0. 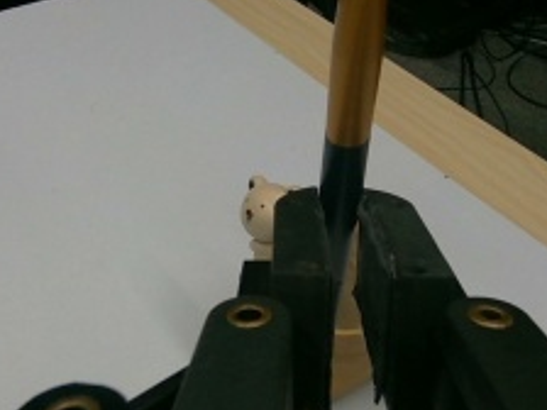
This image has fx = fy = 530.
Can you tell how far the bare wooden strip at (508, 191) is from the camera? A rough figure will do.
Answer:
Estimated at 16 in.
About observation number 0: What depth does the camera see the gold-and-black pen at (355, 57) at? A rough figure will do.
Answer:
I'd estimate 3 in.
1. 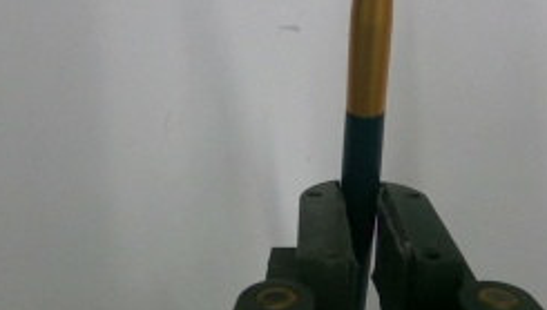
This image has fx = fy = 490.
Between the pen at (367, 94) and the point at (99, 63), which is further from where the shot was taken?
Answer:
Looks like the point at (99, 63).
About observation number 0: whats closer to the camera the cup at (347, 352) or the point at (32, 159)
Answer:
The closer one is the cup at (347, 352).
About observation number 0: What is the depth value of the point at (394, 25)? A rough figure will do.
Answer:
66 in from the camera.
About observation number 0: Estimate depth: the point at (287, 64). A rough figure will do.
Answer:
Approximately 18 in.
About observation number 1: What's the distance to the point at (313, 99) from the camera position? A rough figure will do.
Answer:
About 6 in.
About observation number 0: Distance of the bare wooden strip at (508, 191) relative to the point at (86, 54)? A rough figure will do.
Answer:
approx 15 in
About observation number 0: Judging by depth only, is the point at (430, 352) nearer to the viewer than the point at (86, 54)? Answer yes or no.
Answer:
yes
